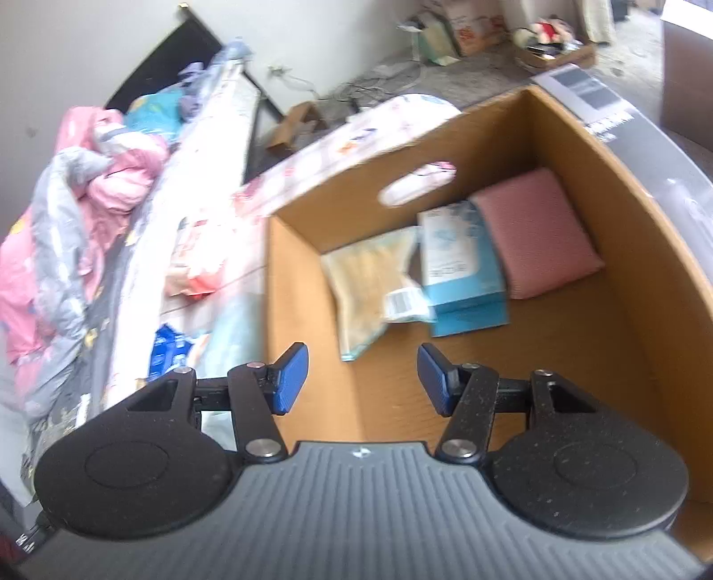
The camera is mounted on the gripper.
<question>Could you estimate how far the point at [567, 366] is from the camera?</question>
<answer>Approximately 22.6 cm</answer>
<question>Could you estimate how far the point at [148, 238] is from the camera?</question>
<answer>Approximately 69.0 cm</answer>
<question>Could you estimate how far the point at [509, 107] is from the camera?</question>
<answer>Approximately 25.4 cm</answer>
